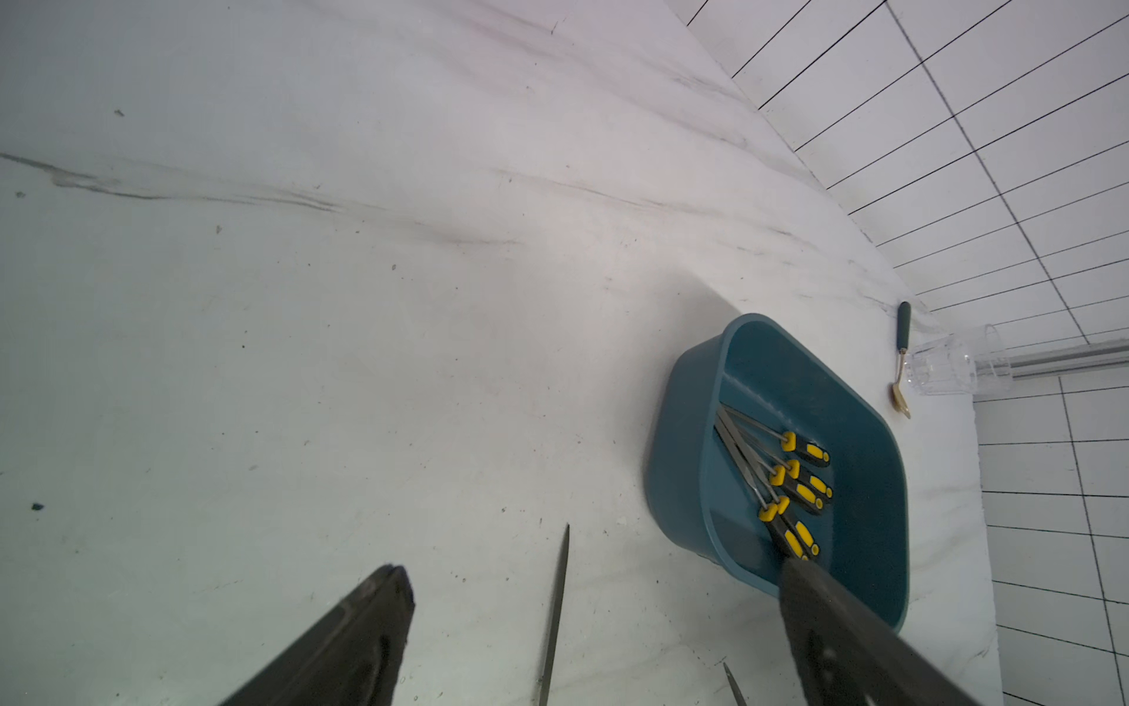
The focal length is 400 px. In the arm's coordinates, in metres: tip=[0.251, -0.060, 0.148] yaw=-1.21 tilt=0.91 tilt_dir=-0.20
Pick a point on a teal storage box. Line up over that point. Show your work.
Teal storage box: at (750, 369)
Where the gripper would land: (434, 519)
Gap right in the image ≈ 0.240 m
Gap up in the image ≈ 0.097 m
Image right, in the arm's axes = (cos(yaw), sin(yaw)) = (cos(-1.21), sin(-1.21)) = (0.353, -0.936)
Image up, in the arm's axes = (-sin(yaw), cos(yaw)) = (0.936, 0.353)
Move = gap right × image right + gap up × image up = 0.240 × (0.353, -0.936) + 0.097 × (0.936, 0.353) = (0.176, -0.190) m
New position = tip + move = (0.251, -0.060) + (0.176, -0.190) = (0.427, -0.250) m
Length of the move = √(0.176² + (-0.190)²) = 0.259 m
Already lined up (within 0.02 m)? 0.259 ≥ 0.02, so no
